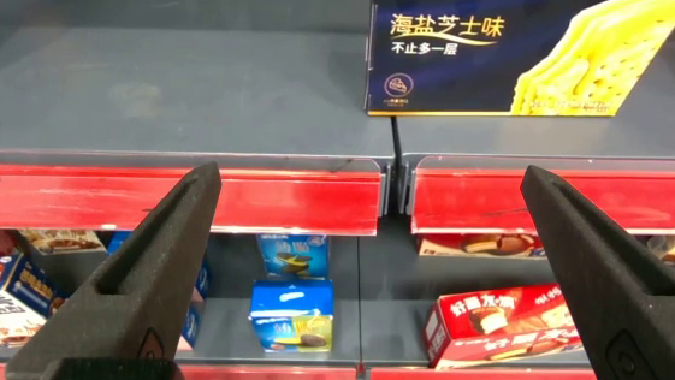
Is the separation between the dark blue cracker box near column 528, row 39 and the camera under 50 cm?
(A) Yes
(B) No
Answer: A
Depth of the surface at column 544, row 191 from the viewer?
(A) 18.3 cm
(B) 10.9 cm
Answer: B
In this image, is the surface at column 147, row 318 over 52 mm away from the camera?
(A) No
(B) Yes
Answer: B
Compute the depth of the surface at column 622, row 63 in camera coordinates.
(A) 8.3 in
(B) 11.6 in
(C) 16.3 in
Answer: A
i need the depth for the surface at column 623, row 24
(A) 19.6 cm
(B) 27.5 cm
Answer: A
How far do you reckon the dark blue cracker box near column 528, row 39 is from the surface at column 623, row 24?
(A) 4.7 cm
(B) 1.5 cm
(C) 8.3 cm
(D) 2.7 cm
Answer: A
